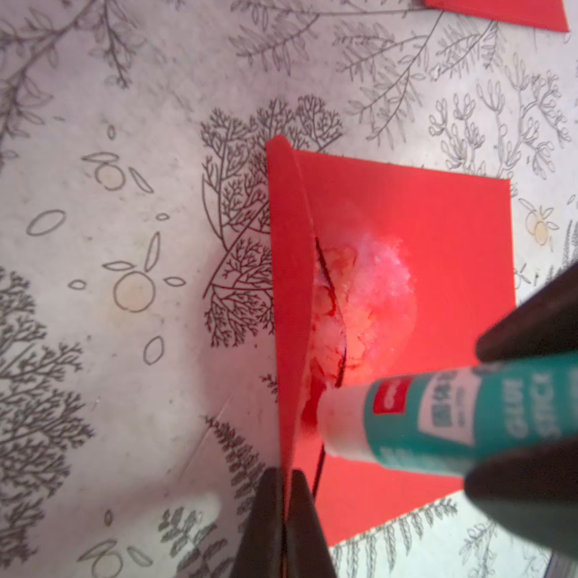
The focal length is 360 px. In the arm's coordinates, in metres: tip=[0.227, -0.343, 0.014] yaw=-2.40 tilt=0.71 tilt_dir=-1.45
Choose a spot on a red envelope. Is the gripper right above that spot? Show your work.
Red envelope: pixel (440, 215)
Going straight down, the gripper lands at: (285, 474)
Gap right in the picture ≈ 0.061 m
Gap up in the picture ≈ 0.074 m
Picture right, in the arm's axes = (cos(yaw), sin(yaw)) = (cos(-2.40), sin(-2.40)) = (-0.737, -0.675)
Picture up, in the arm's axes = (-sin(yaw), cos(yaw)) = (0.675, -0.737)
Move = gap right · picture right + gap up · picture up = 0.061 · (-0.737, -0.675) + 0.074 · (0.675, -0.737) = (0.005, -0.096) m
Target = tip + move = (0.227, -0.343) + (0.005, -0.096) = (0.232, -0.439) m
Distance to move = √(0.005² + (-0.096)²) = 0.096 m
Lined up (within 0.02 m)? 0.096 ≥ 0.02, so no
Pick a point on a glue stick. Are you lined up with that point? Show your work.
Glue stick: pixel (429, 422)
Going straight down, the gripper lands at: (285, 474)
Gap right in the picture ≈ 0.007 m
Gap up in the picture ≈ 0.022 m
Picture right, in the arm's axes = (cos(yaw), sin(yaw)) = (cos(-2.40), sin(-2.40)) = (-0.737, -0.675)
Picture up, in the arm's axes = (-sin(yaw), cos(yaw)) = (0.675, -0.737)
Move = gap right · picture right + gap up · picture up = 0.007 · (-0.737, -0.675) + 0.022 · (0.675, -0.737) = (0.010, -0.021) m
Target = tip + move = (0.227, -0.343) + (0.010, -0.021) = (0.237, -0.364) m
Distance to move = √(0.010² + (-0.021)²) = 0.023 m
Lined up (within 0.02 m)? 0.023 ≥ 0.02, so no
